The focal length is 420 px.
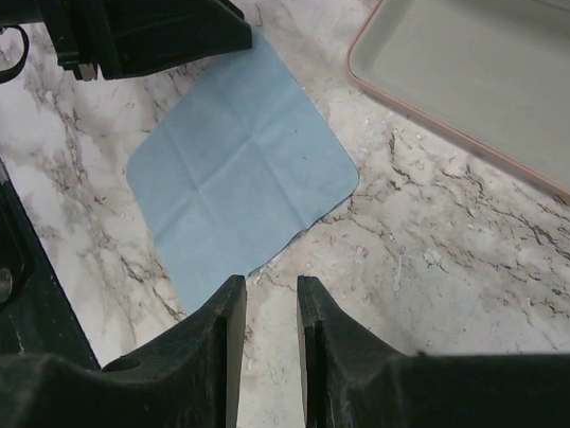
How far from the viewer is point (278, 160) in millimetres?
238

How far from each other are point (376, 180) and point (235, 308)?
0.12 metres

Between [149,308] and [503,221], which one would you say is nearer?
[503,221]

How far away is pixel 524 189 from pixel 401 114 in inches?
2.61

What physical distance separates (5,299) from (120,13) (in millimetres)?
277

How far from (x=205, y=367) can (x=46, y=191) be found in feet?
1.16

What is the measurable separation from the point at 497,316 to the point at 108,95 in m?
0.31

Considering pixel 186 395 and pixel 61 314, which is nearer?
pixel 186 395

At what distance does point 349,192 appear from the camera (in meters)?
0.21

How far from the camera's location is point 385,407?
3.8 cm

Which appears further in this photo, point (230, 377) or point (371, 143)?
point (371, 143)

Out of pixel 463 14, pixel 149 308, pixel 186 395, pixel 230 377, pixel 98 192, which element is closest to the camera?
pixel 186 395

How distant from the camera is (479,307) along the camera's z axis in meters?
0.17

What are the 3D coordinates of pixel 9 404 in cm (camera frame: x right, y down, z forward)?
(-2.1, 1.5, 3.1)

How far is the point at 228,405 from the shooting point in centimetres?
9.8

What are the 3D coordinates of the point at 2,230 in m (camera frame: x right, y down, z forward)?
(-0.258, 0.015, 0.380)

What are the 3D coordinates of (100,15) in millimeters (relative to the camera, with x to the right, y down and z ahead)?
(-88, -94, 201)

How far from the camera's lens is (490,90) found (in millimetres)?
182

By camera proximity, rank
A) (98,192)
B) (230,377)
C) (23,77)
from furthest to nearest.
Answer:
(23,77), (98,192), (230,377)

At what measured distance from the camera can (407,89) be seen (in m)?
0.20

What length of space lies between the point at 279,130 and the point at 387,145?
66 mm

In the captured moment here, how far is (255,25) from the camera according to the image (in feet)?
0.87

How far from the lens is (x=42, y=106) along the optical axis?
0.39 metres
